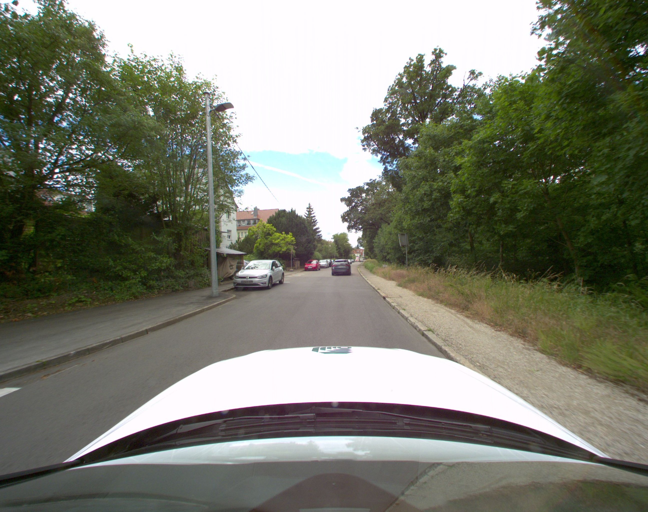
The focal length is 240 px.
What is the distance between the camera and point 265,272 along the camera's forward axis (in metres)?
12.0

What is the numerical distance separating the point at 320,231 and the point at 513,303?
6696 cm

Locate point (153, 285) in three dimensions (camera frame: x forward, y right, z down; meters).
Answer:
(9.37, -6.77, 1.17)

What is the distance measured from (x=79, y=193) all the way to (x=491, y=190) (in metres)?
14.3

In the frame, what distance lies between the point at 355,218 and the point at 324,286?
1566 inches

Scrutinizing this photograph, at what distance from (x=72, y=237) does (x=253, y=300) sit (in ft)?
20.2

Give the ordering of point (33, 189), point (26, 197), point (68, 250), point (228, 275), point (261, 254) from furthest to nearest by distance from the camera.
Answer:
point (261, 254) → point (228, 275) → point (68, 250) → point (26, 197) → point (33, 189)

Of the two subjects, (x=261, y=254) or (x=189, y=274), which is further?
(x=261, y=254)

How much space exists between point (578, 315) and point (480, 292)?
105 inches

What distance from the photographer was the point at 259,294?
1008 cm

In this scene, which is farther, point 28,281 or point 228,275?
point 228,275

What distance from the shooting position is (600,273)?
34.8 feet

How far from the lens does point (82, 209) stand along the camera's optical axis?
7.25 metres

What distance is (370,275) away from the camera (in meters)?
19.6

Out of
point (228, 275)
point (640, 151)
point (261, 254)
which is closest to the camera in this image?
point (640, 151)

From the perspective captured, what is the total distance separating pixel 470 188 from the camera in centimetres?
905

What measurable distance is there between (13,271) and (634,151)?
44.9 ft

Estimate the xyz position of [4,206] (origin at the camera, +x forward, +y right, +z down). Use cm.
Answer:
(619, -827, -122)

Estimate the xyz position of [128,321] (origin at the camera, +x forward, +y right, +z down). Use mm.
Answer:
(5595, -4615, 1532)

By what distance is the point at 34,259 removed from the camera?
291 inches

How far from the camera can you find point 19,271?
6874 millimetres

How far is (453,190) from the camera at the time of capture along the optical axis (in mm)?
10378

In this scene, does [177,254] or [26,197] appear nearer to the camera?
[26,197]
